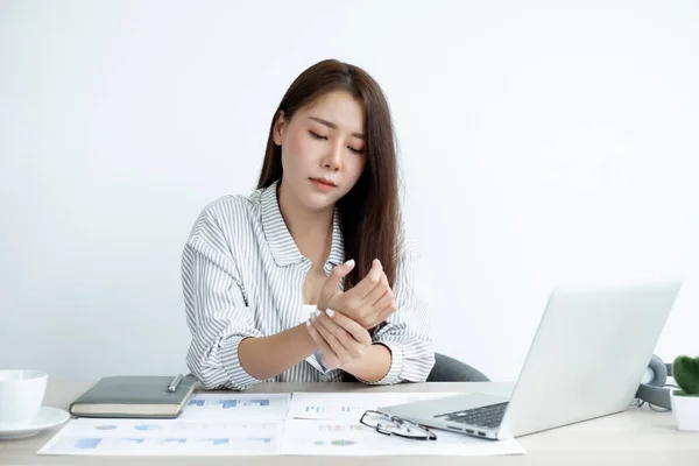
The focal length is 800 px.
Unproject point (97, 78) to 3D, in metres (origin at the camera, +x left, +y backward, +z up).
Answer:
(0.84, -2.65, 0.51)

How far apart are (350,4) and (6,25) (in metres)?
1.15

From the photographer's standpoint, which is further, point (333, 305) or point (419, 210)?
point (419, 210)

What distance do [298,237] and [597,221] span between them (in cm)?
136

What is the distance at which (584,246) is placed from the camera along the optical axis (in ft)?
9.56

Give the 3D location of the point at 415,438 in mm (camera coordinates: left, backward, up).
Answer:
(-96, -1167, -301)

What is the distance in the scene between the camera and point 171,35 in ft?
8.80

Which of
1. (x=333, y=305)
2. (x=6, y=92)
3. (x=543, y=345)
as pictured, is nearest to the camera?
(x=543, y=345)

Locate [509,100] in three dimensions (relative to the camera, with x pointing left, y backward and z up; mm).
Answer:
(-575, -2859, 475)

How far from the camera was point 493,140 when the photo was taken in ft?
9.36

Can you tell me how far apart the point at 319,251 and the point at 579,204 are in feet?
4.17

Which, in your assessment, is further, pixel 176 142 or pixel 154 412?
pixel 176 142

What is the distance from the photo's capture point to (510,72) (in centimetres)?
286

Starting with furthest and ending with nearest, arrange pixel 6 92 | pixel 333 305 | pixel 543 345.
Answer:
pixel 6 92 > pixel 333 305 > pixel 543 345

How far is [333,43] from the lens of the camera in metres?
2.77

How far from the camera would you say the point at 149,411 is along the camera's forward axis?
1.30 meters

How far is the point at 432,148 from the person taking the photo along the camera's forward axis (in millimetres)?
2816

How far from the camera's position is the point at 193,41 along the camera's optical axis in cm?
269

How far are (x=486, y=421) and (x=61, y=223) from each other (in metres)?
1.86

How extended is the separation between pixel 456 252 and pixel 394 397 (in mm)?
1384

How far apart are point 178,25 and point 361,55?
2.07 ft

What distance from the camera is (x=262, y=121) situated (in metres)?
2.72
